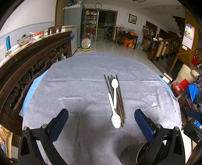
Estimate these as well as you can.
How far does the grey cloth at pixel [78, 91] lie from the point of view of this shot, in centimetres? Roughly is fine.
Approximately 29 centimetres.
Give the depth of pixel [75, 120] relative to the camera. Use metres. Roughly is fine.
Approximately 0.21 metres.
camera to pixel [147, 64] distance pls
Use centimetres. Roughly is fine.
Approximately 227 centimetres.
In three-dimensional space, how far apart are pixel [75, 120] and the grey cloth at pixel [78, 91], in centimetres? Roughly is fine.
Approximately 12 centimetres.
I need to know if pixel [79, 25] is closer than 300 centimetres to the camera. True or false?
True.
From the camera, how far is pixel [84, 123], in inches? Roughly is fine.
Approximately 8 inches.
